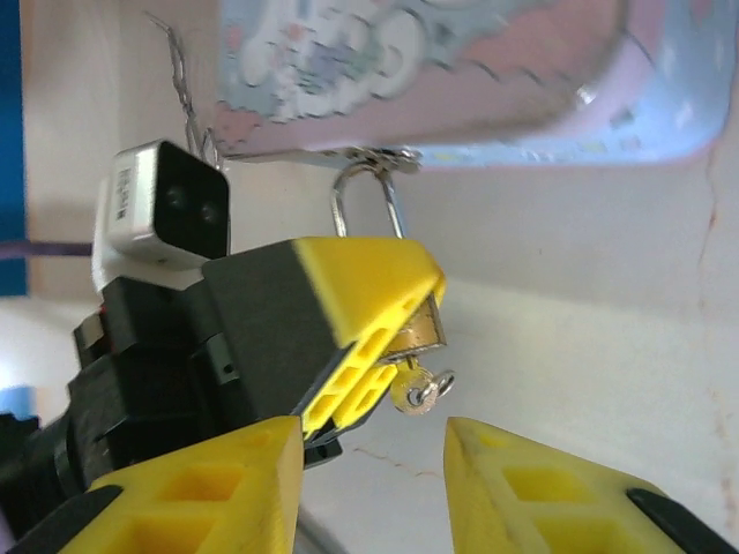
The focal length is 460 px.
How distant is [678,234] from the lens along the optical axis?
0.424ft

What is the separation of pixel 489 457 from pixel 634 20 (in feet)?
0.256

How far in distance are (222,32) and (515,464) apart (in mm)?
204

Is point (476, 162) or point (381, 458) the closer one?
point (476, 162)

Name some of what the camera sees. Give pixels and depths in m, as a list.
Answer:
- key (420,390): 0.136 m

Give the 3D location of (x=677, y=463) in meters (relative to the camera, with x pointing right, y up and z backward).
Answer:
(0.091, -0.054, -0.131)

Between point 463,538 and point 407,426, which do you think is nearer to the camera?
point 463,538

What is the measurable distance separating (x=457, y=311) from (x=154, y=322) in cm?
11.8

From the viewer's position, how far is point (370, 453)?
0.800ft

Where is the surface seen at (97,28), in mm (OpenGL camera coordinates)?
(-375, 347, -625)

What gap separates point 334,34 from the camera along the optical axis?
0.132m

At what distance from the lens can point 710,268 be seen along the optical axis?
4.85 inches

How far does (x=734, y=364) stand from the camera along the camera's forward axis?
120mm

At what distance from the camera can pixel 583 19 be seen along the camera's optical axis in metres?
0.080

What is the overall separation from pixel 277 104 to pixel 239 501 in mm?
136

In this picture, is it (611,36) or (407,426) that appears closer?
(611,36)

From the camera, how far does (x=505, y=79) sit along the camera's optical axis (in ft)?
0.293

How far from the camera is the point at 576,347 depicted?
154 mm
